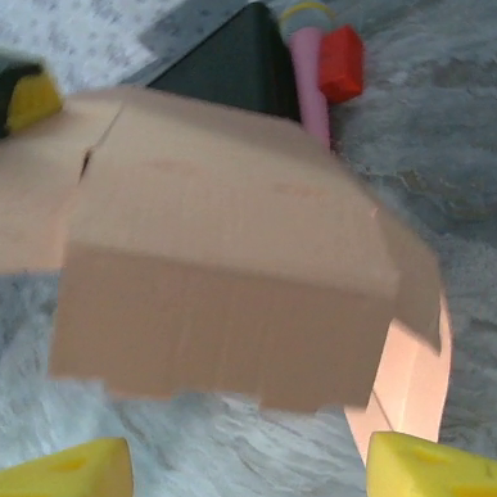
**how much left or right till im lined up with the paper box seen at [209, 305]
Use a full sentence.**
The lateral shift required before the jaws line up with the paper box seen at [209, 305] is 1.0 centimetres to the left.

**Along the gripper's axis, how far is the paper box seen at [209, 305] ahead of the jaws? Use a full sentence.**
The axial distance from the jaws to the paper box seen at [209, 305] is 4.8 centimetres.

**What up/down adjustment of the end effector, in its own frame, centers it on the paper box seen at [209, 305]? Use a full sentence.**
The up/down move of the end effector in its own frame that lines it up with the paper box seen at [209, 305] is 0.6 centimetres up.

